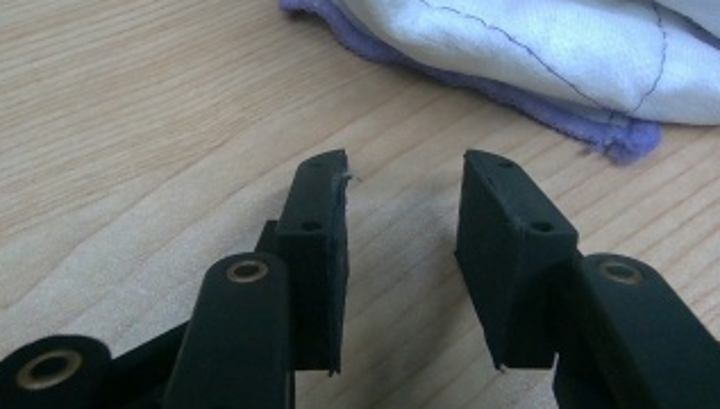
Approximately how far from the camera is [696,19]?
0.115m

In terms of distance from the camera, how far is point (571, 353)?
0.069 m

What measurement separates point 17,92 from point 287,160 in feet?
0.253

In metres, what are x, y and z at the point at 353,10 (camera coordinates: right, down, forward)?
(-0.002, -0.045, 0.112)

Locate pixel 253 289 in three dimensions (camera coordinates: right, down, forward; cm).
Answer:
(-1.4, 1.1, 6.6)

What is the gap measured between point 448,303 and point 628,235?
0.147 feet

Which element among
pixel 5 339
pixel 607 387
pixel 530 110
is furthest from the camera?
pixel 530 110

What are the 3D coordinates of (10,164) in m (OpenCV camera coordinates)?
(-0.086, -0.010, 0.120)

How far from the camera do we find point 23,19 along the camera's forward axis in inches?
5.55

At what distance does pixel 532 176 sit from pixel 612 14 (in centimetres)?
4.1

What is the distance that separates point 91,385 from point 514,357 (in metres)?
0.058

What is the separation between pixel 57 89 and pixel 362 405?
0.368 feet

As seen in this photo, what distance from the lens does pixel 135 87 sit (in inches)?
5.13

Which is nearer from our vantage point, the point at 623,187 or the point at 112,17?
the point at 623,187

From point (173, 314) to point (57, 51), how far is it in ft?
0.283

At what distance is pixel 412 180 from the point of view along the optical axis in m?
0.118

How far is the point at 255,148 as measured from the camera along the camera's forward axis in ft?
0.400

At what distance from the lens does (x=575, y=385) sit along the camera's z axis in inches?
2.67

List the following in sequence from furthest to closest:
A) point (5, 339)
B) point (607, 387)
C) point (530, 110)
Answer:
1. point (530, 110)
2. point (5, 339)
3. point (607, 387)

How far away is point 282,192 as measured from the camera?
4.60 inches

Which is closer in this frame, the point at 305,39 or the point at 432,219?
the point at 432,219

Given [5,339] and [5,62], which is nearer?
[5,339]

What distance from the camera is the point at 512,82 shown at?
110 millimetres
